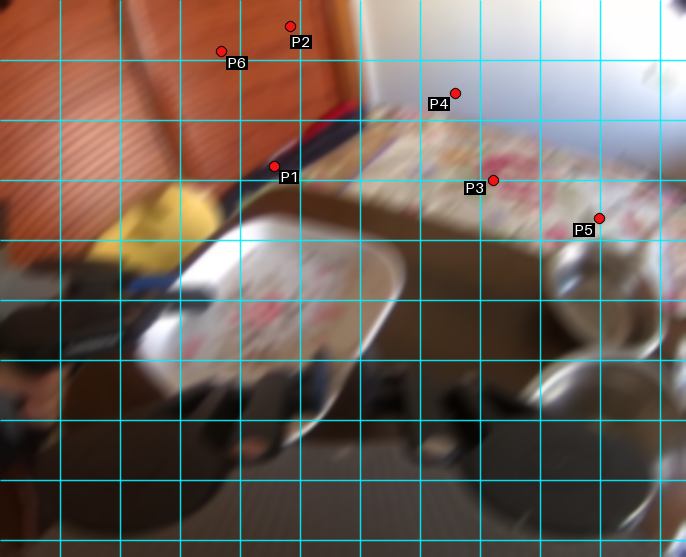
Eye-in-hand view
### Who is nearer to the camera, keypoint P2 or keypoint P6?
Keypoint P6, it seems.

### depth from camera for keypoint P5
The depth is 68.8 centimetres.

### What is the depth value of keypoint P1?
Close to 93.1 centimetres.

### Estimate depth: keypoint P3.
Around 85.2 centimetres.

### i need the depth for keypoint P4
Estimated at 164.9 centimetres.

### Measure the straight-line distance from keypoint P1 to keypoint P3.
Close to 67.6 centimetres.

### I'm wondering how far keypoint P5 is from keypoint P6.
Around 118.1 centimetres.

